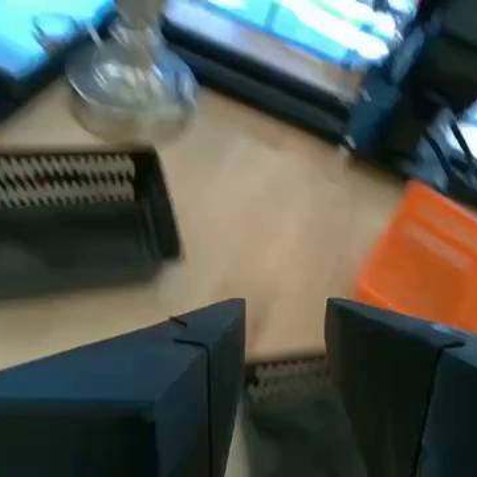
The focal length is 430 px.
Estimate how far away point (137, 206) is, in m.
0.408
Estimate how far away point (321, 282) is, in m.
0.433
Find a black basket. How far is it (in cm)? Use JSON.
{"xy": [52, 220], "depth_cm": 38.2}
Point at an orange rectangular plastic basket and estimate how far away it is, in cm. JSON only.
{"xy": [435, 276], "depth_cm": 45.6}
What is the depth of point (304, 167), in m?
0.538
